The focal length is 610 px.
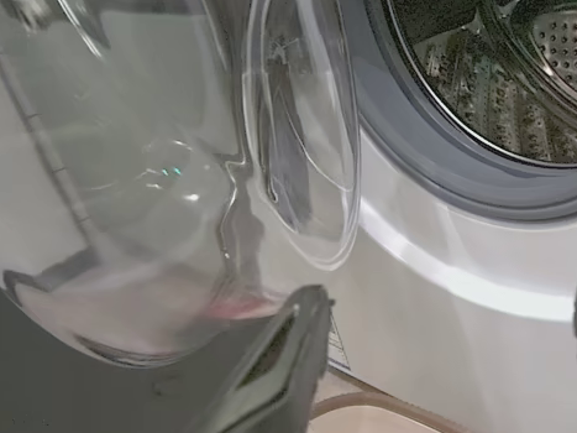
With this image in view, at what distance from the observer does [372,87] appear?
529 mm

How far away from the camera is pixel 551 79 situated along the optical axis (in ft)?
2.325

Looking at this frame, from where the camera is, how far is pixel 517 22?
728mm

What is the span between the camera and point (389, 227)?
579 mm

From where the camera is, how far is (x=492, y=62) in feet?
2.361

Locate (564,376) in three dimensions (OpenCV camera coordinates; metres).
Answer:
(0.229, 0.138, 0.477)

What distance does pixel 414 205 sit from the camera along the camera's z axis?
1.793 ft

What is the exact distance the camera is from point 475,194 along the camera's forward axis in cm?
48.3

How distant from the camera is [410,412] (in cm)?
54.0

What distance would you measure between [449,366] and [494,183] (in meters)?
0.223

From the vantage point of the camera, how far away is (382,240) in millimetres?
580

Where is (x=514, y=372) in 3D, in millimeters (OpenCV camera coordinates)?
(203, 145, 526)

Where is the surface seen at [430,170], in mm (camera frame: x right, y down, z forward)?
(120, -39, 508)
